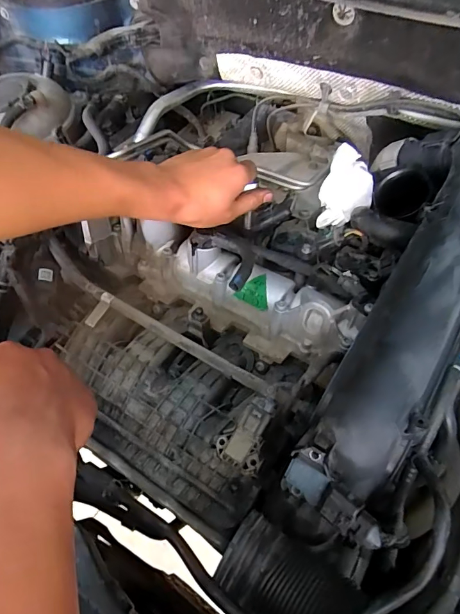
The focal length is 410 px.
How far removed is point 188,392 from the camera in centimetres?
45.9

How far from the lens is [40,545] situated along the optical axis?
0.185 meters

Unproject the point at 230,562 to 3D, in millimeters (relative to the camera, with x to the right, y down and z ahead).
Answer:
(0, 201, 326)

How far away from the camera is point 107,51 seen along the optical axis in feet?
2.174

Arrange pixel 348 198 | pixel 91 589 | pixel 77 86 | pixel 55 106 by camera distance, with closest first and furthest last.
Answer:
pixel 91 589
pixel 348 198
pixel 55 106
pixel 77 86

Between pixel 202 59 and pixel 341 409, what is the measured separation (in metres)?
0.609

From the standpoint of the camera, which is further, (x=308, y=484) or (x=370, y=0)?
(x=370, y=0)

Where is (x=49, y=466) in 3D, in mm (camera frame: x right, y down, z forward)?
(-92, 82, 212)

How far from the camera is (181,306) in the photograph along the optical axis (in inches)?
22.01

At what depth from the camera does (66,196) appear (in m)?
0.339

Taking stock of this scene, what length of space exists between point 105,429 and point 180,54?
59.8cm

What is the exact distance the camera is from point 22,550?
181 millimetres

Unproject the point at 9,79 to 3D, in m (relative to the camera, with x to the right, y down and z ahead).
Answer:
(-0.342, -0.352, 0.639)

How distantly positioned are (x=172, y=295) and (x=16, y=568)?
39.0cm

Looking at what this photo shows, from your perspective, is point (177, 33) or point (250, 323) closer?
point (250, 323)

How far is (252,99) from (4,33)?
0.441m

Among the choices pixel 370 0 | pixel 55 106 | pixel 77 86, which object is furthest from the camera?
pixel 77 86

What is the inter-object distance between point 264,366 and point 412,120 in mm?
390

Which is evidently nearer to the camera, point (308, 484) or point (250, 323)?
point (308, 484)

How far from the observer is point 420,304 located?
35.7 centimetres

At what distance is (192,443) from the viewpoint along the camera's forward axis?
436 mm

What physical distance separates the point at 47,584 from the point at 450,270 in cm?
36.6

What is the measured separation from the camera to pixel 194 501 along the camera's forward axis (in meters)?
0.418
